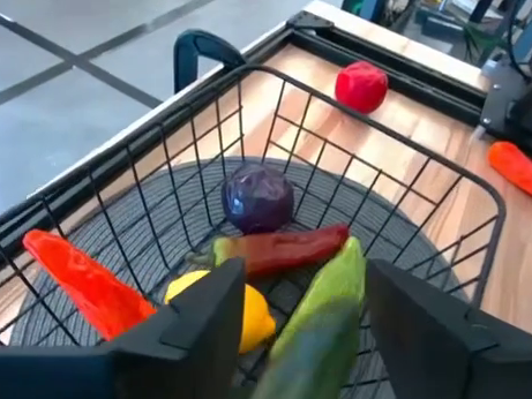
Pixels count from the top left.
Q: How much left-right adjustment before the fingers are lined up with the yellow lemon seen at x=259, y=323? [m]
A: 0.024 to the left
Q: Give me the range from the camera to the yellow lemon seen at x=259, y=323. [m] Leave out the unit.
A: 0.264
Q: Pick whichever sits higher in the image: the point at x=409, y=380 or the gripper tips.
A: the gripper tips
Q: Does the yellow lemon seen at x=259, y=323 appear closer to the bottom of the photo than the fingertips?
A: yes
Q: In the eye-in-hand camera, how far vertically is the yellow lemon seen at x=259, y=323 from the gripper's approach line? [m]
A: 0.109 down
